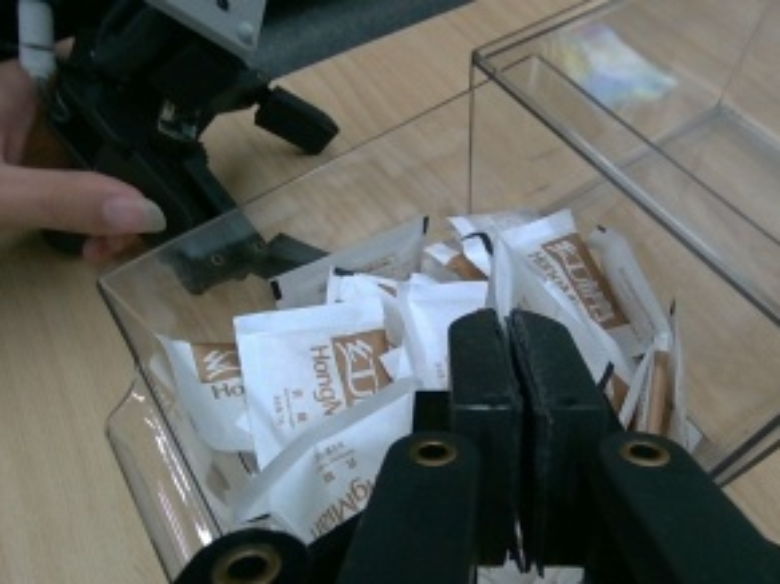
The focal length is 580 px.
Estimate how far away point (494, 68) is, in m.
0.200
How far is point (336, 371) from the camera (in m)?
0.190
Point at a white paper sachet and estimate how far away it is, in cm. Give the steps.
Pixel: (312, 349)
Edge pixels: (247, 392), (385, 371)
Size in pixels = sqrt((385 - 247)^2 + (392 - 371)^2) = 140 px
Physical size: about 4.4 cm
Distance from the camera = focal length * physical size / size in pixels = 580 * 4.4 / 140 = 18.2 cm
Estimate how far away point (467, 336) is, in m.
0.102
